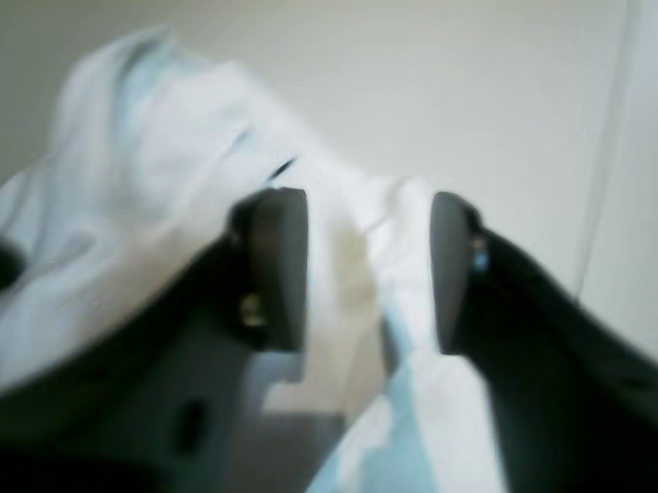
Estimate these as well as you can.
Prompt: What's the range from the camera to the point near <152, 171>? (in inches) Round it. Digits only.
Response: 8

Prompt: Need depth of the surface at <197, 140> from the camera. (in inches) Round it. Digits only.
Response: 9

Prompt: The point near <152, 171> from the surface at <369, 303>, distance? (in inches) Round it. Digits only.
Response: 5

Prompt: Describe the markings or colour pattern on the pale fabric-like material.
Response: It is mostly white with soft, blurry patches of light blue.

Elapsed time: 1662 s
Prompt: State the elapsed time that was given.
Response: 1662 seconds

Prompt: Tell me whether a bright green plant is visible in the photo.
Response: No, there isn't one.

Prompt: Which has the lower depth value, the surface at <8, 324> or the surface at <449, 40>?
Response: surface at <8, 324>

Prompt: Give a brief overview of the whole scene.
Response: A blurry close-up shows crumpled white and pale blue material, which looks like fabric, between two dark gripper fingers. Behind it is a plain, pale greyish surface with a faint line running down the right side.

